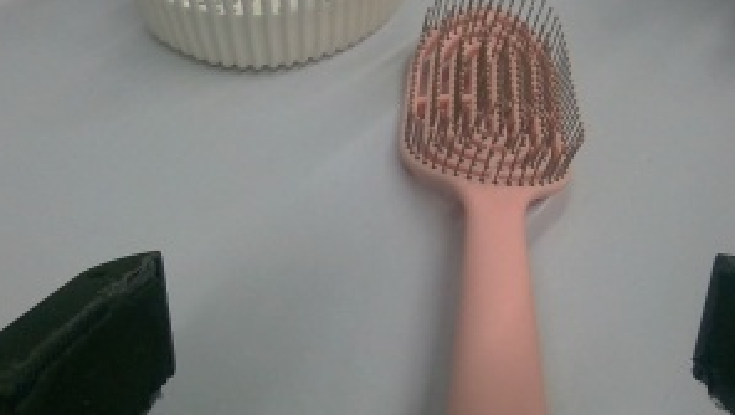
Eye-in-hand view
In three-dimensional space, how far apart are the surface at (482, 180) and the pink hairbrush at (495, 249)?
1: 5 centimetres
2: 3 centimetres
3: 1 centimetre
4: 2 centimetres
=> 2
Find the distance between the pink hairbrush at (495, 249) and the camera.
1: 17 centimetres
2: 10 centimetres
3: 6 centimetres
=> 1
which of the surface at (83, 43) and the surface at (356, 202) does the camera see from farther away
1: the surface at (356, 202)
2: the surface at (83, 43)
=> 2
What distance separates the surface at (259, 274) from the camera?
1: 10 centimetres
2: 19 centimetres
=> 2
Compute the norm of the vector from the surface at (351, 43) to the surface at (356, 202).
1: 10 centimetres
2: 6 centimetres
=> 1
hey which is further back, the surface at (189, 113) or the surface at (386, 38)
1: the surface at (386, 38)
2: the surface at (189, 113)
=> 1
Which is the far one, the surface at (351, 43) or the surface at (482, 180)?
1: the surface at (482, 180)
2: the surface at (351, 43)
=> 2
